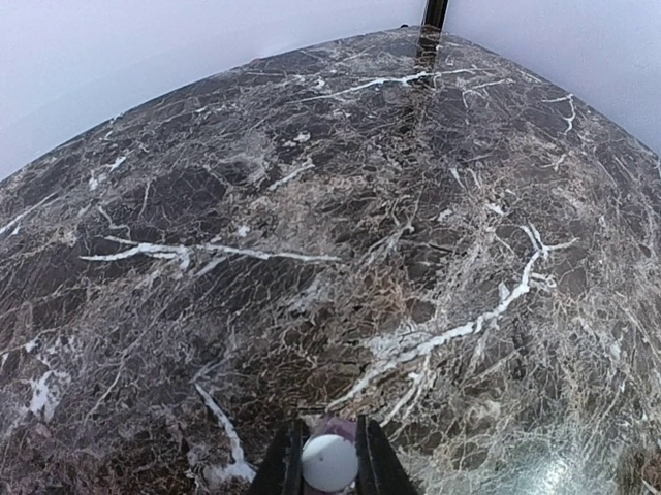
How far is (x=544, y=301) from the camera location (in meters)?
0.20

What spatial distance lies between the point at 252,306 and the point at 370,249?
0.08 metres

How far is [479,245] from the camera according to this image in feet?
0.73

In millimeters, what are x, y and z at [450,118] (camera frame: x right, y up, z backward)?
(129, 132, -325)

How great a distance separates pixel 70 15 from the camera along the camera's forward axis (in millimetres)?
229

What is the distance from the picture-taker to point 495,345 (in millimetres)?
178

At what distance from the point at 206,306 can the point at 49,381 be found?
0.10 metres

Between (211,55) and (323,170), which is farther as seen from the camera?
(211,55)

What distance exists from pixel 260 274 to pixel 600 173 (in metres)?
0.36

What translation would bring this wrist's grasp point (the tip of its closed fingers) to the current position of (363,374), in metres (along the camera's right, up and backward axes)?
(0.018, -0.008, -0.075)

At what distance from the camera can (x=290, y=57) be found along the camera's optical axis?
15.63 inches

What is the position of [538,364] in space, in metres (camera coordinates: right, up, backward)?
(0.124, -0.066, -0.170)

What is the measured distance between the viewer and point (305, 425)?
0.492ft

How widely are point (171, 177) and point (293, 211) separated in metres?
0.10

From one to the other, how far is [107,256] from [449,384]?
217mm

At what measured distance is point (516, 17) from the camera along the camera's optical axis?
0.48 metres

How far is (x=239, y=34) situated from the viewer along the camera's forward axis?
38.2 cm

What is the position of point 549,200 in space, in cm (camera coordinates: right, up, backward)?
(19.4, 4.1, -25.9)

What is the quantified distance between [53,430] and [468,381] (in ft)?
0.72

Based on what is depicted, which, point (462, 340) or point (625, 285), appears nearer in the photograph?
point (462, 340)

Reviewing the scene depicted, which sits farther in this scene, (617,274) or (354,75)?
(354,75)

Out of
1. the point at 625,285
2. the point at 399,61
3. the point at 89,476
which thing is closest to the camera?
the point at 89,476

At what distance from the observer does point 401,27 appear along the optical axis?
56.1 centimetres

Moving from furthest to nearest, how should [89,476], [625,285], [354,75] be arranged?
[354,75]
[625,285]
[89,476]

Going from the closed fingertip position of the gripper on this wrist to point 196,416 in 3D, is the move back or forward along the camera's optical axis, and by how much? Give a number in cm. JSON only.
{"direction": "forward", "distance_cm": 5.6}

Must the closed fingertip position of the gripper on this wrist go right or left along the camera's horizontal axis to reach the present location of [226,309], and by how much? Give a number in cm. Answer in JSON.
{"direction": "left", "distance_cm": 5.4}

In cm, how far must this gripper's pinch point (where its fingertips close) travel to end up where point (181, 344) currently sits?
10.9
